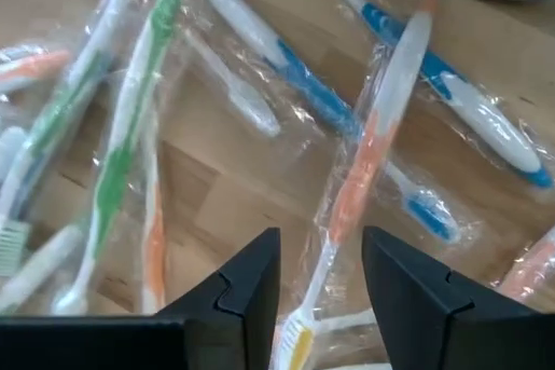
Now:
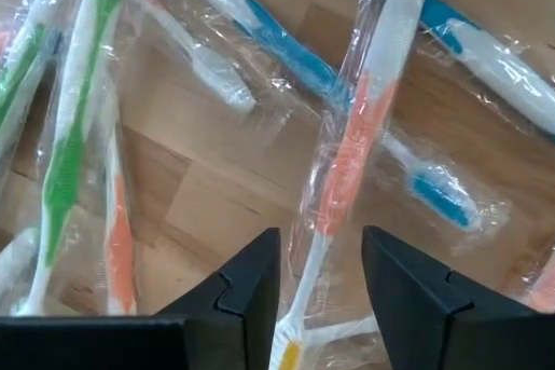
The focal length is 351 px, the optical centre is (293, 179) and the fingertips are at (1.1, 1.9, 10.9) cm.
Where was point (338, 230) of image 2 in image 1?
[345, 239]
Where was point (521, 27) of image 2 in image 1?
[499, 81]
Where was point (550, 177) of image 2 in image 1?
[515, 203]
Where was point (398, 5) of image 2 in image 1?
[403, 59]
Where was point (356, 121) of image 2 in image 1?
[365, 150]
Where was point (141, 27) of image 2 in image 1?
[186, 59]
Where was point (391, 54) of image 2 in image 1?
[396, 97]
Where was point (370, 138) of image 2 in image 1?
[375, 165]
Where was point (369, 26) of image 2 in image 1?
[379, 73]
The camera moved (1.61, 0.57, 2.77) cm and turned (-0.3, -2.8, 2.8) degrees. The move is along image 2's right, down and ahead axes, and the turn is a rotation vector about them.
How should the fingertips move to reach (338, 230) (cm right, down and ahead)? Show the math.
Match in image 1: (345, 239)
Lens distortion: small
With the camera's turn undone = (345, 239) rotated by (0.3, 2.8, -2.8) degrees = (365, 235)
Shift in x = 365 - 338 = 27 px
Pixels from centre = 365 - 293 = 72 px
Depth = (focal length * move right - pixels from centre * move ahead) / shift = (351 * 1.61 - 72 * 2.77) / 27 = (565.11 - 199.44) / 27 = 365.67 / 27 = 13.5 cm
Right of the camera = (x - centre x) * depth / focal length = (338 - 293) * 13.5 / 351 = 1.7 cm
Down from the camera = (y - centre y) * depth / focal length = (230 - 179) * 13.5 / 351 = 2.0 cm
Offset = (right, down, depth) - fingertips = (1.7, 2.0, 13.5) - (1.1, 1.9, 10.9) = (0.6, 0.1, 2.6) cm
Between the fingers? no
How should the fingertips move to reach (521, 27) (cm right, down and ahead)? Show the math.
Match in image 1: (499, 81)
Lens distortion: small
With the camera's turn undone = (499, 81) rotated by (0.3, 2.8, -2.8) degrees = (518, 65)
Shift in y = 65 - 27 = 38 px
Pixels from centre = 65 - 179 = -114 px
Depth = (focal length * move down - pixels from centre * move ahead) / shift = (351 * 0.57 - (-114) * 2.77) / 38 = (200.07 - (-315.78)) / 38 = 515.85 / 38 = 13.6 cm
Right of the camera = (x - centre x) * depth / focal length = (521 - 293) * 13.6 / 351 = 8.8 cm
Down from the camera = (y - centre y) * depth / focal length = (27 - 179) * 13.6 / 351 = -5.9 cm
Offset = (right, down, depth) - fingertips = (8.8, -5.9, 13.6) - (1.1, 1.9, 10.9) = (7.7, -7.8, 2.7) cm
Between the fingers? no
